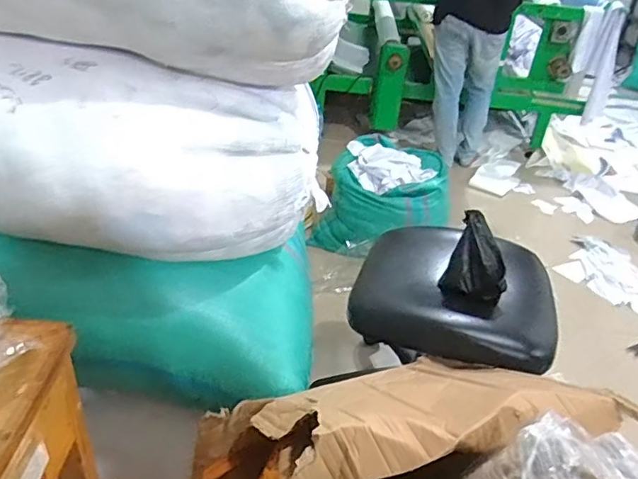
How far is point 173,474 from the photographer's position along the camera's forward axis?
1.171m

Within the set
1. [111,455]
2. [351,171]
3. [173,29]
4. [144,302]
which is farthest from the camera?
[351,171]

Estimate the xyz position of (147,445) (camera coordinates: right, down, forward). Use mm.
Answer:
(-361, 433, 1167)

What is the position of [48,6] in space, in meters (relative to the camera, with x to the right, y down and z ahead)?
(-0.384, -0.330, 0.787)

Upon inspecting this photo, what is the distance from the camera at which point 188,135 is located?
835mm

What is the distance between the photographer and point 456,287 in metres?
1.260

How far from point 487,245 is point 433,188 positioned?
2.692ft

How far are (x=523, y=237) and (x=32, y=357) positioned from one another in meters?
2.492

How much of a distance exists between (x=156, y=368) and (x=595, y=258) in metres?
2.038

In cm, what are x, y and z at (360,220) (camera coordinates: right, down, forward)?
(15.1, -7.2, 204.4)

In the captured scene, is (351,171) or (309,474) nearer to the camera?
(309,474)

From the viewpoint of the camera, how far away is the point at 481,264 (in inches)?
48.45

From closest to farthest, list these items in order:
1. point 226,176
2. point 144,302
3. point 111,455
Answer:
point 226,176, point 144,302, point 111,455

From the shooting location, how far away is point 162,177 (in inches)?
32.89

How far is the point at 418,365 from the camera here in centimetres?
110.0

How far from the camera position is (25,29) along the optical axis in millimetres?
824

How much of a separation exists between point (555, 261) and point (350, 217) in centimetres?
111.6

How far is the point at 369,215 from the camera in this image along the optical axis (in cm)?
202.9

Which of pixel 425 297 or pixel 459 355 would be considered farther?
pixel 425 297

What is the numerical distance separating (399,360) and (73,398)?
3.544ft

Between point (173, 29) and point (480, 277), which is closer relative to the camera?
point (173, 29)

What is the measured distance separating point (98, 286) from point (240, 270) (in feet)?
0.830

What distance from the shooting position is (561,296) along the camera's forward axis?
2.361 meters
